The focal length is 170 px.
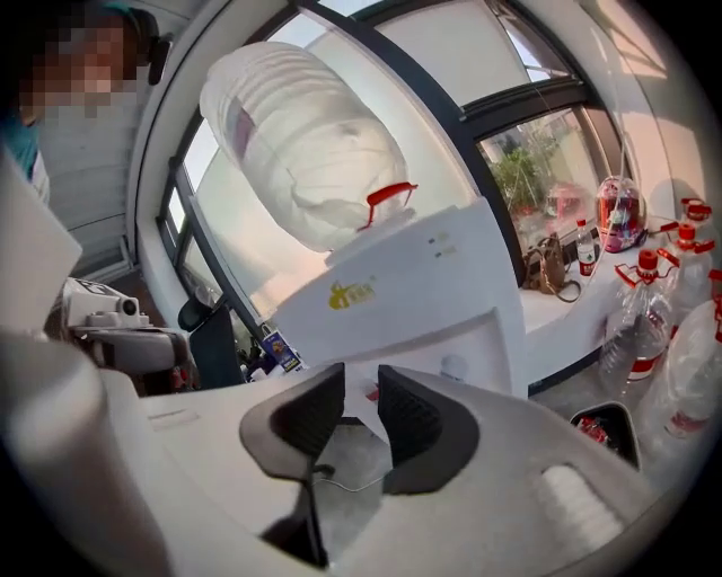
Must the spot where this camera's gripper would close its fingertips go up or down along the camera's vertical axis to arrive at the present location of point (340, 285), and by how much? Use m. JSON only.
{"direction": "up", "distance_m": 0.053}

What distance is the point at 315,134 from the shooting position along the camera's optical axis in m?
0.154

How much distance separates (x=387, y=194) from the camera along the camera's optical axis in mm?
197

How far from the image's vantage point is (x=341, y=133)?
158 millimetres

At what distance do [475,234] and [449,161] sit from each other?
682 mm

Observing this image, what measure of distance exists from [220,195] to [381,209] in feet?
4.526

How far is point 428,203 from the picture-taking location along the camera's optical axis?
0.649 meters

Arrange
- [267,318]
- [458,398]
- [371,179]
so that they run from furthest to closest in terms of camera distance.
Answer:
[267,318] → [371,179] → [458,398]

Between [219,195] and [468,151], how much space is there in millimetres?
1492

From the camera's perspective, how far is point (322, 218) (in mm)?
194

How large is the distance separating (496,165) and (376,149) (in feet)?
2.578

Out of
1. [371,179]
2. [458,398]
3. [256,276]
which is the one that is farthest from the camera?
[256,276]

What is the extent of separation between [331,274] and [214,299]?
2.281m

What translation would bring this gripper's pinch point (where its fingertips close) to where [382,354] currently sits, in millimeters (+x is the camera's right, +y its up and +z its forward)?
(40, -44, 123)

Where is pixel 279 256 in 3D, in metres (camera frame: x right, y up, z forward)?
(-0.492, 0.180, 0.978)

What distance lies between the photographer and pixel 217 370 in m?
0.679

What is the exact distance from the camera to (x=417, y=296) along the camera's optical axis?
0.499ft

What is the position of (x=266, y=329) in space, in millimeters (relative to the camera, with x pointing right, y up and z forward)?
(-760, -359, 1273)

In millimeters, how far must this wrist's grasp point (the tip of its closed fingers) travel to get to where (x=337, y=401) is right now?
24

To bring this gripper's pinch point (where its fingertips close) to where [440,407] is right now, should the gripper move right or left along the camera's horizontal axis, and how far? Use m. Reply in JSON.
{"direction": "right", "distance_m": 0.040}

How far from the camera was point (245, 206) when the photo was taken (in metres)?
0.910

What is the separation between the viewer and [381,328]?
0.584ft

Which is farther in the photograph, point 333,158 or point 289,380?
point 333,158

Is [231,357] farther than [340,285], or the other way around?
[231,357]

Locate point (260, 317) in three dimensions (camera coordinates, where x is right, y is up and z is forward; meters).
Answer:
(-0.815, -0.257, 1.267)

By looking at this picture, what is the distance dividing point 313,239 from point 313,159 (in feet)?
0.345

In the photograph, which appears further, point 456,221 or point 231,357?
point 231,357
